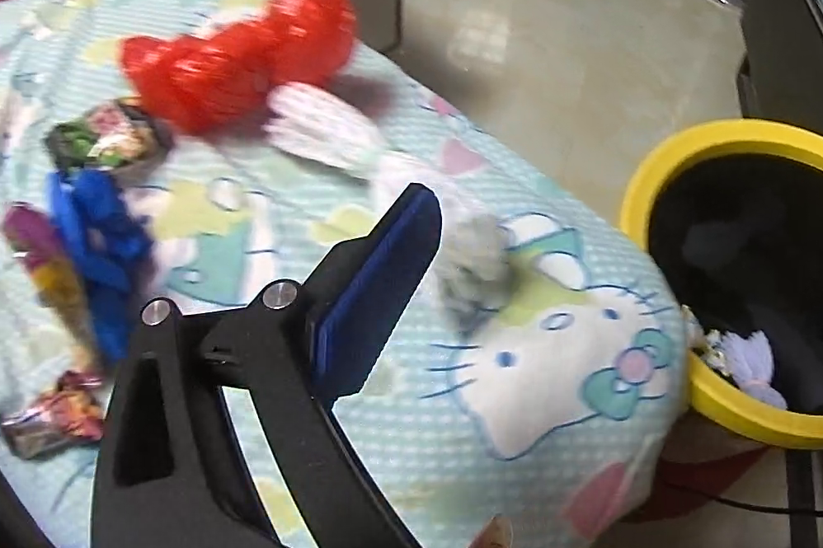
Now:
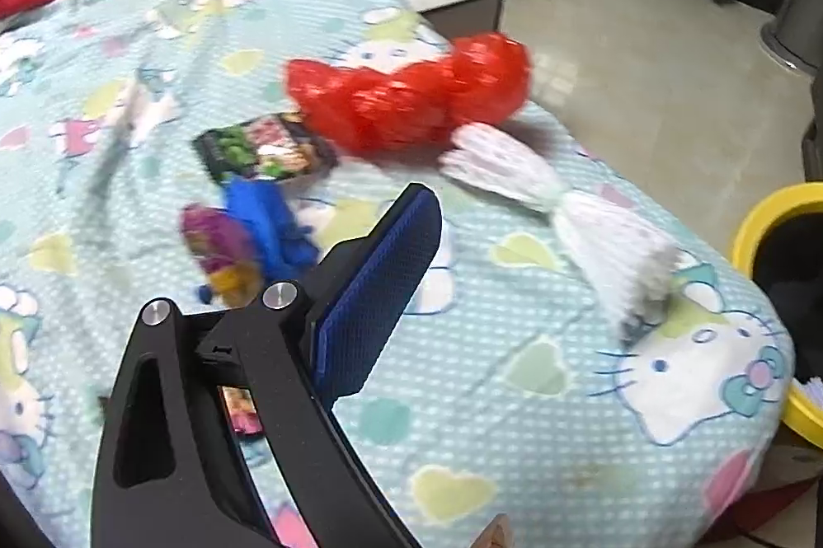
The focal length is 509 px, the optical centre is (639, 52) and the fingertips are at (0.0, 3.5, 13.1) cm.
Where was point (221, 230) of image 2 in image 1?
[27, 226]
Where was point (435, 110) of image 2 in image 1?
[252, 74]
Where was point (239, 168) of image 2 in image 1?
[82, 162]
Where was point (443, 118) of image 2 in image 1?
[264, 82]
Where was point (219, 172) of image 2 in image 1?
[66, 169]
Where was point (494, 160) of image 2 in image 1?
[309, 123]
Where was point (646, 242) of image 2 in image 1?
[451, 214]
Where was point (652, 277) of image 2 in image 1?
[471, 255]
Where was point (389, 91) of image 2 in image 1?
[203, 59]
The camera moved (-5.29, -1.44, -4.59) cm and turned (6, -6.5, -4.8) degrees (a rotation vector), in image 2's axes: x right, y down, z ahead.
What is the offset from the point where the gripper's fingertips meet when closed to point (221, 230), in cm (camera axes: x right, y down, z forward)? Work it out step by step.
Same point in image 1: (27, 226)
Lens distortion: too large to triangulate
Estimated depth ≈ 12.2 cm
Right of the camera ≈ -14.4 cm
Down from the camera ≈ 6.1 cm
Offset = (right, down, depth) − fingertips = (-14.4, 6.1, 12.2) − (0.0, 3.5, 13.1) = (-14.4, 2.6, -0.9) cm
Between the fingers? no
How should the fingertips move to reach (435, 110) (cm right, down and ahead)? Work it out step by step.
Same point in image 1: (252, 74)
Lens distortion: too large to triangulate
Estimated depth ≈ 24.8 cm
Right of the camera ≈ -10.6 cm
Down from the camera ≈ 3.0 cm
Offset = (right, down, depth) − fingertips = (-10.6, 3.0, 24.8) − (0.0, 3.5, 13.1) = (-10.6, -0.5, 11.7) cm
Between the fingers? no
